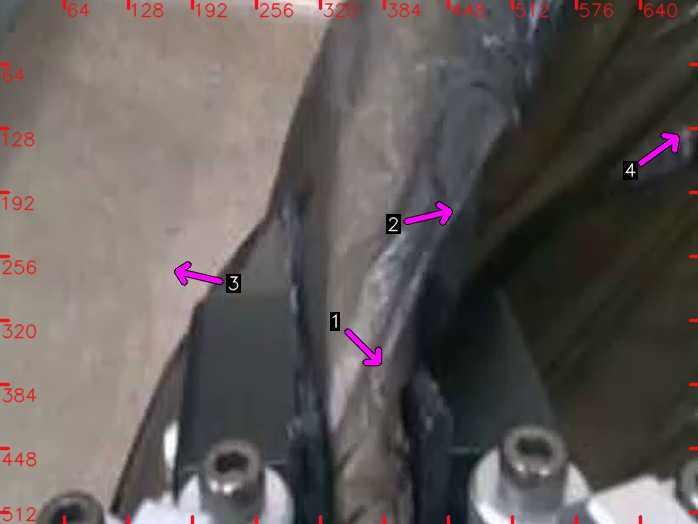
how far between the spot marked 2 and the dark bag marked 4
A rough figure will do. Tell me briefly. It comes to 8 cm.
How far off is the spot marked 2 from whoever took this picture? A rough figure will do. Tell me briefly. 12 cm or so.
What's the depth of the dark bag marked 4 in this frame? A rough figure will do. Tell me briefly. The dark bag marked 4 sits about 18 cm away.
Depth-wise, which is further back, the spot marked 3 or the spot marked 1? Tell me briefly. It would be the spot marked 3.
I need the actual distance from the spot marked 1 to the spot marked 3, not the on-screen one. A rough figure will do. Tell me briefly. It comes to 66 cm.
